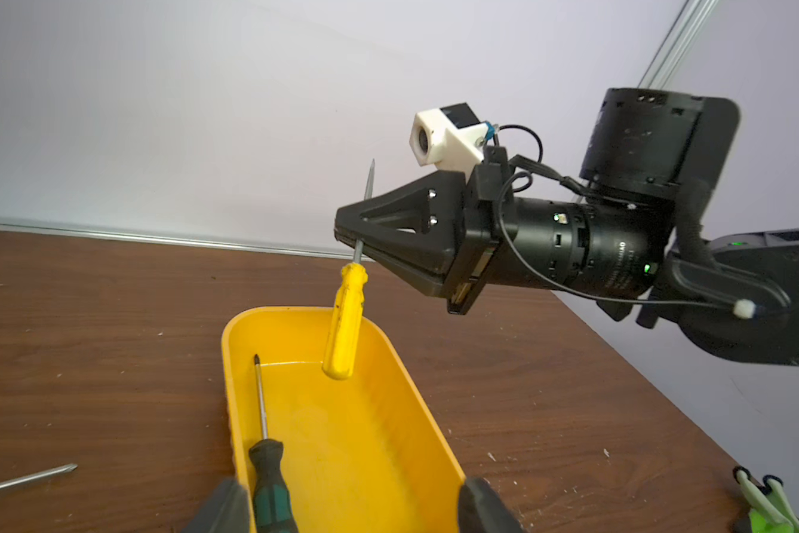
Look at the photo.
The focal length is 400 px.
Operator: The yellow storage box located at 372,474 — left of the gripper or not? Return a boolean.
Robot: False
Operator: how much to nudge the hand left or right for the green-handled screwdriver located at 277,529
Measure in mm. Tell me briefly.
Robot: Around 46 millimetres to the left.
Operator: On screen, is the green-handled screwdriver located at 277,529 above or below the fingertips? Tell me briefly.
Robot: In the image, the green-handled screwdriver located at 277,529 is below the fingertips.
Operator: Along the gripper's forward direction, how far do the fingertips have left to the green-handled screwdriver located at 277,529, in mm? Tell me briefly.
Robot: 97 millimetres or so.
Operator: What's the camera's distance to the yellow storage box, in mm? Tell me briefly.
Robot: The camera is 352 millimetres from the yellow storage box.
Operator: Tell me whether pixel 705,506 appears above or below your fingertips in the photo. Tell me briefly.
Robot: Pixel 705,506 appears below the fingertips in the photo.
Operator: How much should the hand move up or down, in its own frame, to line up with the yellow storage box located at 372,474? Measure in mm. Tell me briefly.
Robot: The gripper should go 231 millimetres down.
